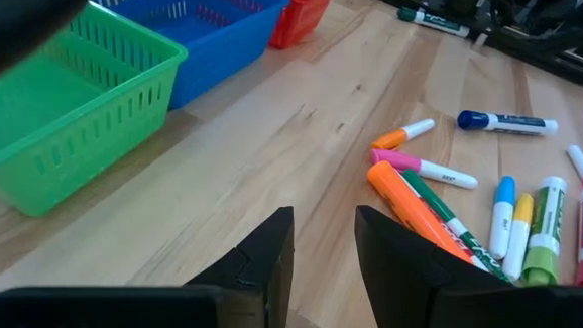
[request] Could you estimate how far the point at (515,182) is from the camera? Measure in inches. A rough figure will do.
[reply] 11 inches.
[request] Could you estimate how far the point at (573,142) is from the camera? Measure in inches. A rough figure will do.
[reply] 14 inches.
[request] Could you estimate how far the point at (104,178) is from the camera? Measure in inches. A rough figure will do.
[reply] 7 inches.
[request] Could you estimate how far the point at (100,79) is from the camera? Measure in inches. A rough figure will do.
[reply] 9 inches.
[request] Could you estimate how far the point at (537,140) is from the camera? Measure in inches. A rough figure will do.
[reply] 13 inches.
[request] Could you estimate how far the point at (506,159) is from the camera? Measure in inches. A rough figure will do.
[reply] 12 inches.
